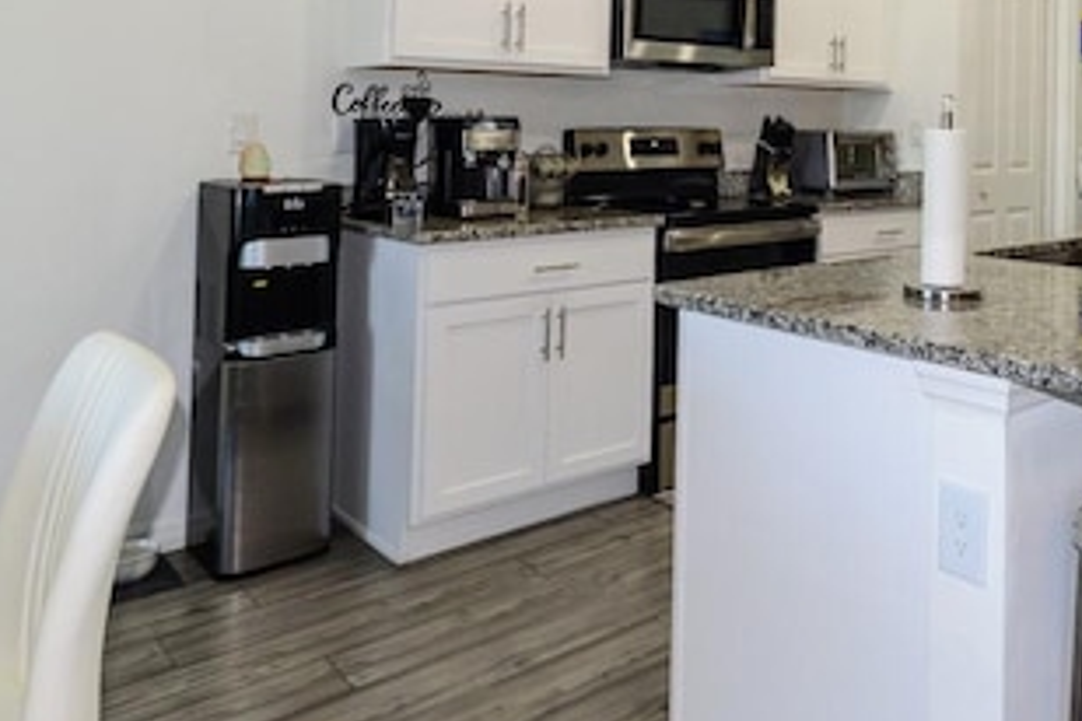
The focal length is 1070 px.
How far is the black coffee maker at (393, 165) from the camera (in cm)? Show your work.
Opposite edges: (396, 99), (386, 220)
Real span: about 38.0 cm
Span in the image = sqrt((396 - 386)^2 + (220 - 99)^2) = 121 px
Depth = focal length * real span / span in the image = 1070 * 38.0 / 121 = 336.0 cm
